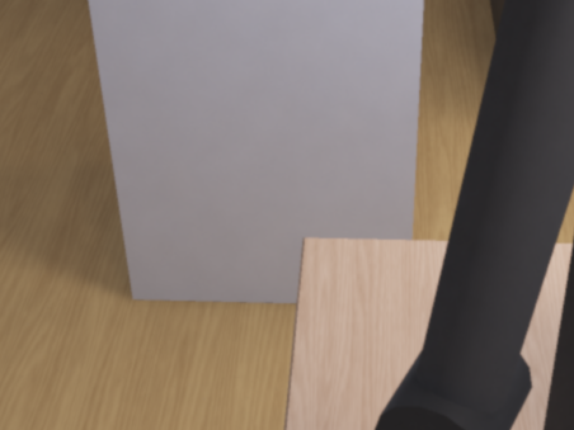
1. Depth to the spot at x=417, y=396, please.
It's 0.48 meters away.
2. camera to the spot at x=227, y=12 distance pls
Estimated at 1.52 meters.
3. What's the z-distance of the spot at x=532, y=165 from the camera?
Roughly 0.39 meters from the viewpoint.
